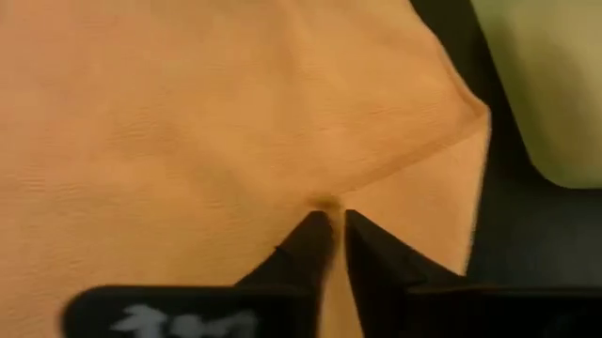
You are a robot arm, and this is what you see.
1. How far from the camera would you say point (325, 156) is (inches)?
Depth: 5.5in.
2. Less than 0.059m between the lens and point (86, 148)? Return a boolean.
false
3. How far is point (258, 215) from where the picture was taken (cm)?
It's about 12.5cm away.
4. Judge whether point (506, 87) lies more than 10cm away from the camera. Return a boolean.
true
